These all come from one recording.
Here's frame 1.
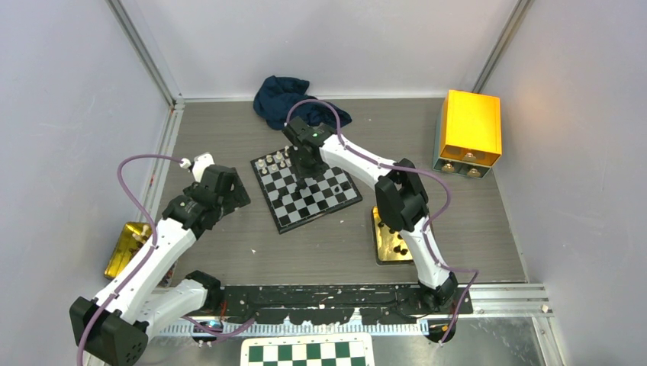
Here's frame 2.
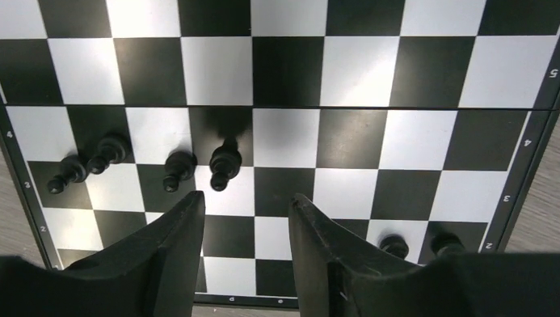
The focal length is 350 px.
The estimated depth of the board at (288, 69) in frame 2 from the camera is 0.158 metres.
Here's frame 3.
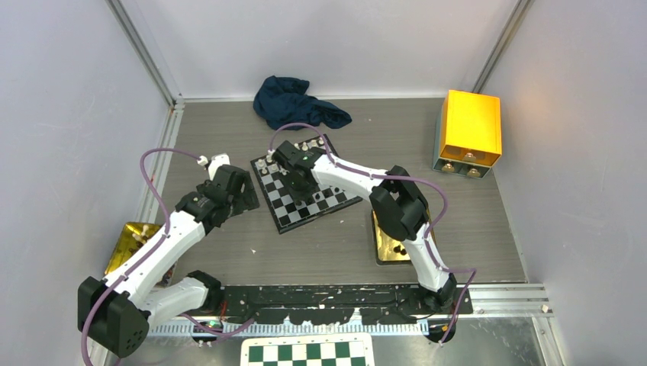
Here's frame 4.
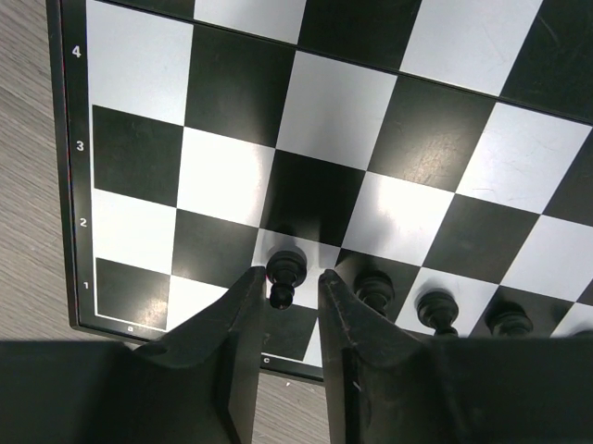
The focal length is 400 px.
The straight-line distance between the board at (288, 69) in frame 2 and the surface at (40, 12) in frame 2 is 0.114 metres.
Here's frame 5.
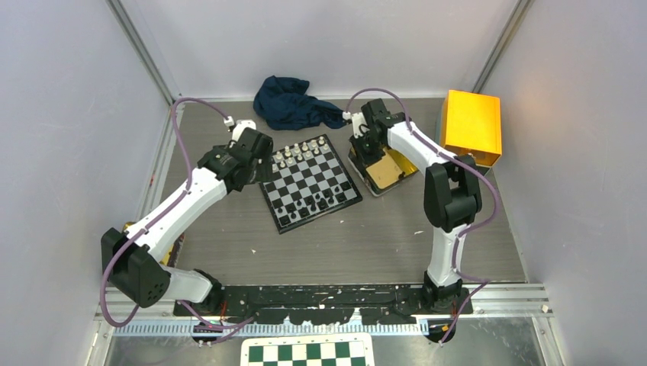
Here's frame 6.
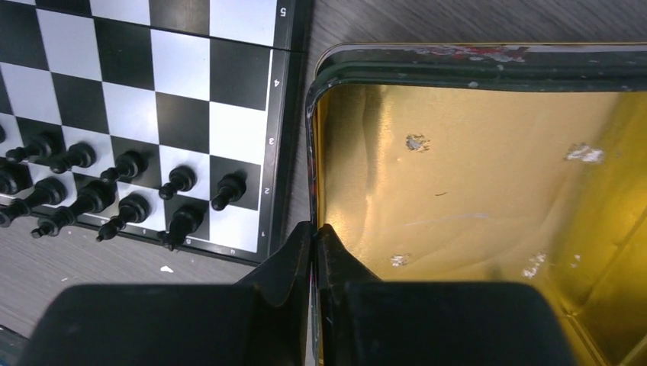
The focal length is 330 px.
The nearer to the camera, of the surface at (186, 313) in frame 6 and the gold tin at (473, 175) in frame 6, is the surface at (186, 313) in frame 6.
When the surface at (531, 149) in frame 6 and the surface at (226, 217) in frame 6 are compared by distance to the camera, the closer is the surface at (531, 149) in frame 6.
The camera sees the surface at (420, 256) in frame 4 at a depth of 0.150 metres.
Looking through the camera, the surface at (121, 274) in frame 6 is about 0.274 metres away.
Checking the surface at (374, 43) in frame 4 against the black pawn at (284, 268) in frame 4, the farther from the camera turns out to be the black pawn at (284, 268) in frame 4.
